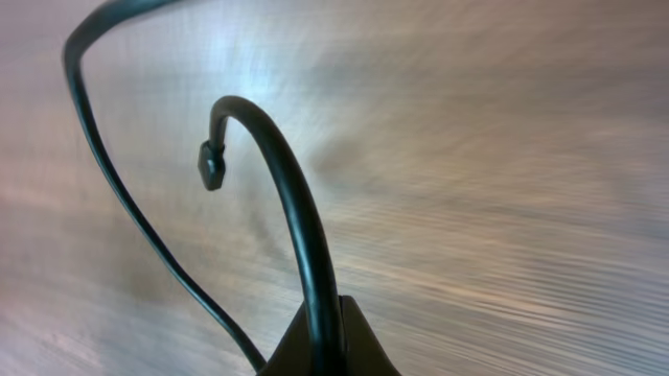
depth at the point at 622,104 - 14.0 centimeters.
which nearer the point at 29,62 vs the point at 646,143 - The point at 646,143.
the point at 297,354 z distance from camera - 6.2 centimeters.
estimated depth of the point at 37,221 - 32.4 centimeters.
the point at 94,34 rearward offset from the point at 563,245 - 9.9 centimeters.
